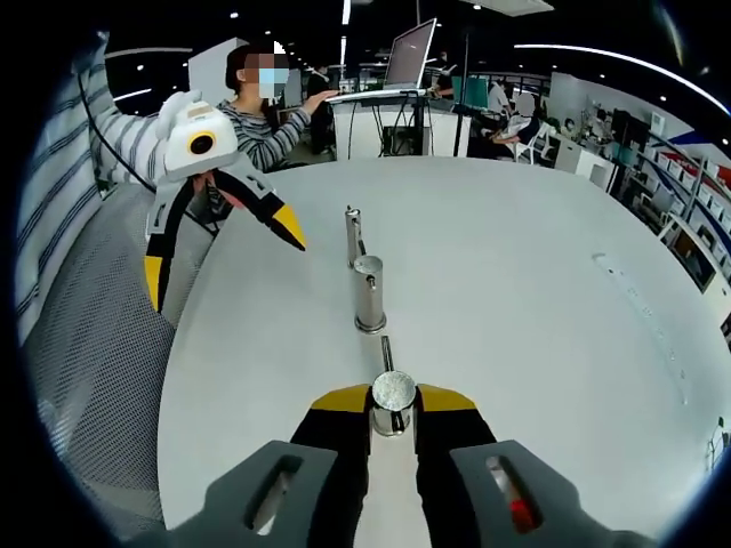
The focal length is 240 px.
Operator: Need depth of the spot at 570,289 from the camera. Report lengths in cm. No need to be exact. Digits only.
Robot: 23
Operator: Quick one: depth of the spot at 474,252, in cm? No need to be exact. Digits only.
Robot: 28
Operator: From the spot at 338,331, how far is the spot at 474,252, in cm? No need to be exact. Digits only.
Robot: 18
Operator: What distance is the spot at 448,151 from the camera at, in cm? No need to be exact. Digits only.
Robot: 180
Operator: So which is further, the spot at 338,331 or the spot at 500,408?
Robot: spot at 338,331
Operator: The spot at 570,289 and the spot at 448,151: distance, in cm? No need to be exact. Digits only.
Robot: 195
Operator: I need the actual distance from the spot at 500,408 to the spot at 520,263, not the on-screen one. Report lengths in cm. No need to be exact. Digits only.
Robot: 19
